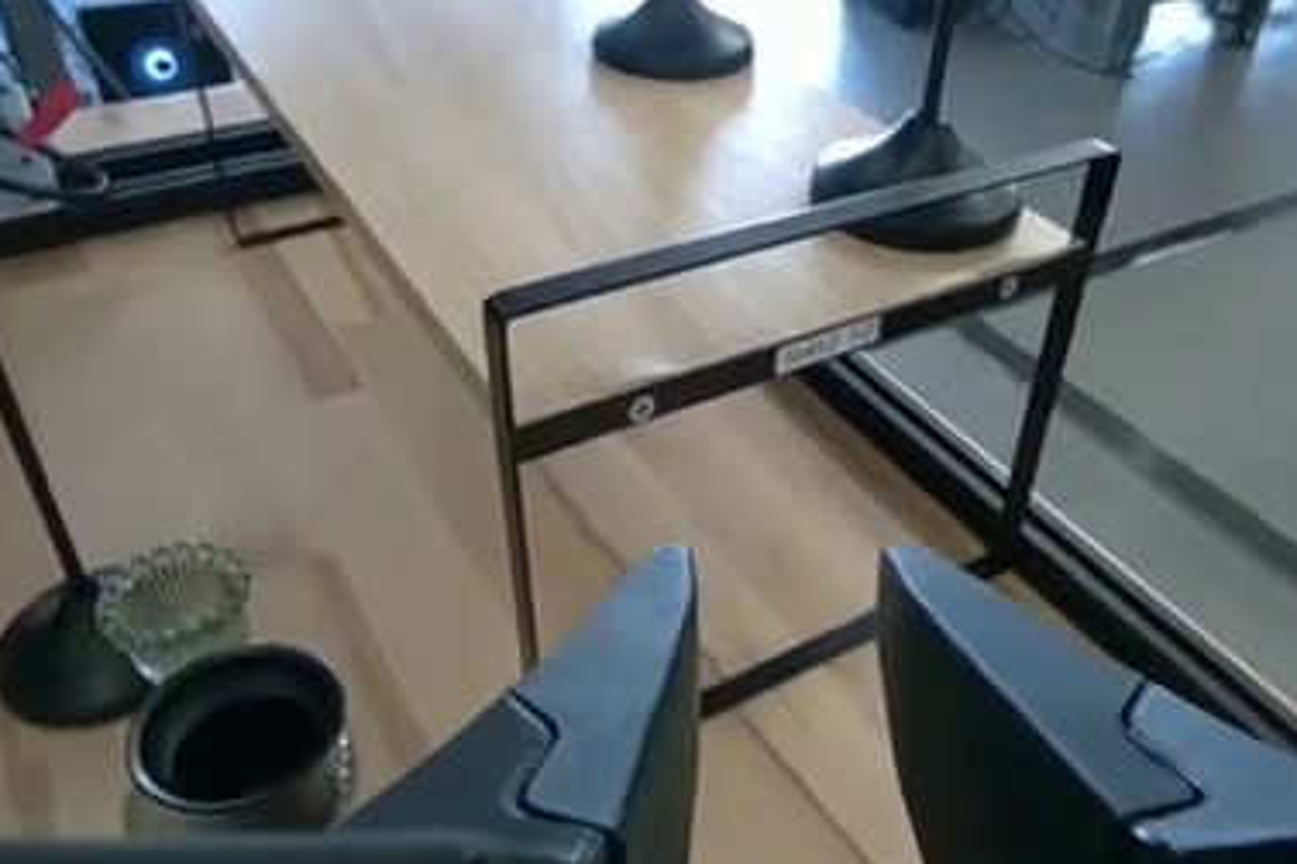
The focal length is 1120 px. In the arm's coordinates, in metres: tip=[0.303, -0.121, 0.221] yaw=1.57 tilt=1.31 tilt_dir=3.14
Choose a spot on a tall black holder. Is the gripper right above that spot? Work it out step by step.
Tall black holder: pixel (920, 149)
Where the gripper would land: below the image
Offset right in the image ~ 0.057 m
Offset up in the image ~ 0.254 m
Image right, in the arm's axes = (cos(yaw), sin(yaw)) = (cos(1.57), sin(1.57)) = (0.001, 1.000)
Image up, in the arm's axes = (-sin(yaw), cos(yaw)) = (-1.000, 0.001)
Move = offset right * image right + offset up * image up = 0.057 * (0.001, 1.000) + 0.254 * (-1.000, 0.001) = (-0.254, 0.057) m
Goal = tip + move = (0.303, -0.121) + (-0.254, 0.057) = (0.049, -0.064) m
Distance to move = sqrt((-0.254)**2 + 0.057**2) = 0.260 m
Lined up (within 0.02 m)? 0.260 >= 0.02, so no
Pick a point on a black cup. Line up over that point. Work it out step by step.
Black cup: pixel (239, 728)
Where the gripper would land: below the image
Offset right in the image ~ -0.087 m
Offset up in the image ~ 0.042 m
Image right, in the arm's axes = (cos(yaw), sin(yaw)) = (cos(1.57), sin(1.57)) = (0.001, 1.000)
Image up, in the arm's axes = (-sin(yaw), cos(yaw)) = (-1.000, 0.001)
Move = offset right * image right + offset up * image up = -0.087 * (0.001, 1.000) + 0.042 * (-1.000, 0.001) = (-0.042, -0.087) m
Goal = tip + move = (0.303, -0.121) + (-0.042, -0.087) = (0.261, -0.208) m
Distance to move = sqrt((-0.042)**2 + (-0.087)**2) = 0.097 m
Lined up before the move (within 0.02 m)? 0.097 >= 0.02, so no
